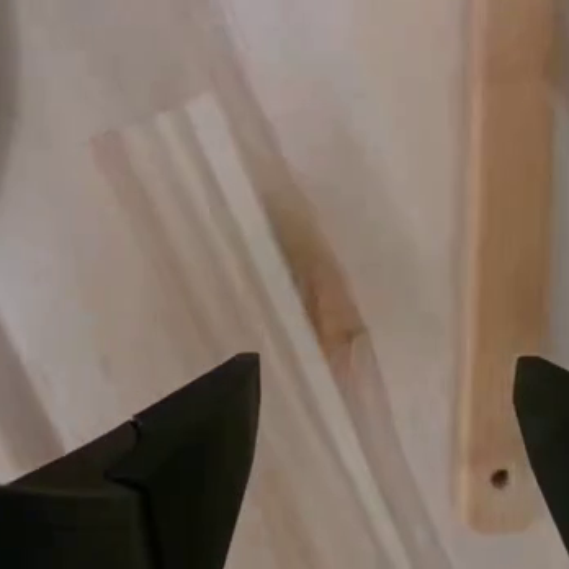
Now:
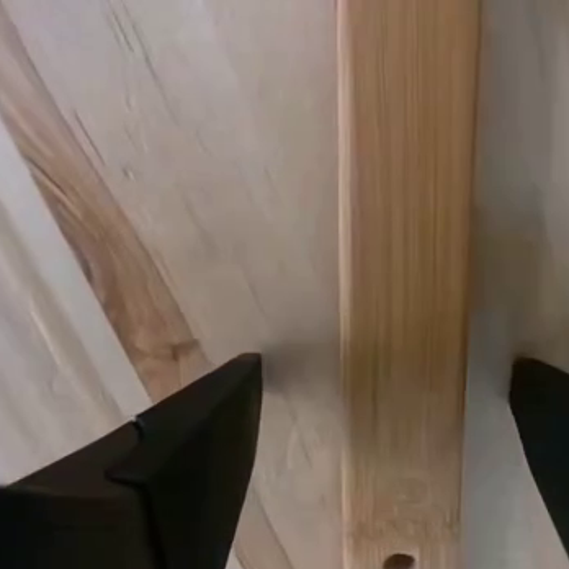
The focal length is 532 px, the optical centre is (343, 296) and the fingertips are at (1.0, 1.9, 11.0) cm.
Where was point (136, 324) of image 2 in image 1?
[325, 317]
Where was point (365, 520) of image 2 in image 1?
[479, 445]
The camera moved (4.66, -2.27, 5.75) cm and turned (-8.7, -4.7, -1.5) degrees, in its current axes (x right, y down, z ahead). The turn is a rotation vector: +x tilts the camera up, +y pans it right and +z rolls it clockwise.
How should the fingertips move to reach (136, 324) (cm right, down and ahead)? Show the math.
Same point in image 1: (325, 317)
Lens distortion: small
Corrected for the turn = (325, 317) rotated by (8.7, 4.7, 1.5) degrees = (369, 236)
Shift in x = 369 - 136 = 233 px
Pixels from centre = 369 - 343 = 26 px
Depth = (focal length * move right - pixels from centre * move ahead) / shift = (532 * 4.66 - 26 * 5.75) / 233 = (2479.12 - 149.5) / 233 = 2329.62 / 233 = 10.0 cm
Right of the camera = (x - centre x) * depth / focal length = (136 - 343) * 10.0 / 532 = -3.9 cm
Down from the camera = (y - centre y) * depth / focal length = (324 - 296) * 10.0 / 532 = 0.5 cm
From the fingertips = (right, down, depth) - fingertips = (-3.9, 0.5, 10.0) - (1.0, 1.9, 11.0) = (-4.9, -1.4, -1.0) cm
Would the fingertips close on that exact spot? maybe
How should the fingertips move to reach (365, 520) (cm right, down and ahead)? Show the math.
Same point in image 1: (479, 445)
Lens distortion: small
Corrected for the turn = (479, 445) rotated by (8.7, 4.7, 1.5) degrees = (519, 367)
Shift in x = 519 - 365 = 154 px
Pixels from centre = 519 - 343 = 176 px
Depth = (focal length * move right - pixels from centre * move ahead) / shift = (532 * 4.66 - 176 * 5.75) / 154 = (2479.12 - 1012) / 154 = 1467.12 / 154 = 9.5 cm
Right of the camera = (x - centre x) * depth / focal length = (365 - 343) * 9.5 / 532 = 0.4 cm
Down from the camera = (y - centre y) * depth / focal length = (520 - 296) * 9.5 / 532 = 4.0 cm
From the fingertips = (right, down, depth) - fingertips = (0.4, 4.0, 9.5) - (1.0, 1.9, 11.0) = (-0.6, 2.1, -1.5) cm
Would the fingertips close on that exact spot? maybe
